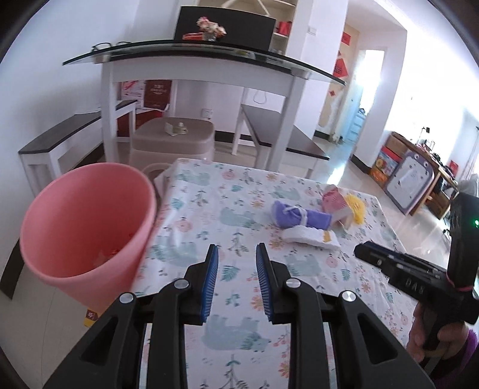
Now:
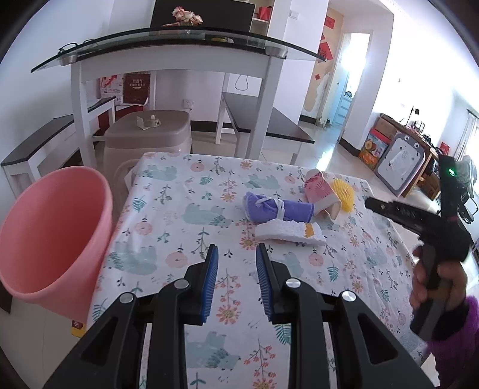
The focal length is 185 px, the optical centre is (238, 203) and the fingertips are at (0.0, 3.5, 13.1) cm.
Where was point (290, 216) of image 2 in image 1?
[311, 223]
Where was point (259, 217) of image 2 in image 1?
[286, 223]
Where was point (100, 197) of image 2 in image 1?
[142, 194]
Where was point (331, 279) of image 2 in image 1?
[344, 279]
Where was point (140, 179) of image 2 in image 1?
[177, 182]
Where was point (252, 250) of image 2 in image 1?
[280, 251]
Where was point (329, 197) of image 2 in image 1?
[344, 210]
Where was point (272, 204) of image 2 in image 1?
[297, 212]
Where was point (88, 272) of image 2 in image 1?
[131, 261]
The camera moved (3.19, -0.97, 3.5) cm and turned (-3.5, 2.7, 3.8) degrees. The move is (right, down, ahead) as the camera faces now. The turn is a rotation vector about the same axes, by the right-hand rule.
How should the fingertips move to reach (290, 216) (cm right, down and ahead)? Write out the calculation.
Match in image 1: (311, 223)
Lens distortion: too large to triangulate
Depth: about 24.3 cm
Right of the camera: about 7.0 cm
Down from the camera: about 1.7 cm
From the fingertips = (right, down, depth) - fingertips = (7.0, 1.7, 24.3) - (0.0, 3.5, 13.1) = (7.0, -1.8, 11.2) cm
Would the fingertips close on that exact spot? no
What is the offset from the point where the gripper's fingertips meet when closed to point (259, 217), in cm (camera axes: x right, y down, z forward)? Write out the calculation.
Match in image 1: (286, 223)
Lens distortion: too large to triangulate
Depth: about 24.1 cm
Right of the camera = (x - centre x) * depth / focal length = (259 - 238) * 24.1 / 185 = 2.7 cm
Down from the camera = (y - centre y) * depth / focal length = (217 - 203) * 24.1 / 185 = 1.8 cm
From the fingertips = (right, down, depth) - fingertips = (2.7, 1.8, 24.1) - (0.0, 3.5, 13.1) = (2.7, -1.7, 11.0) cm
Would the fingertips close on that exact spot? no
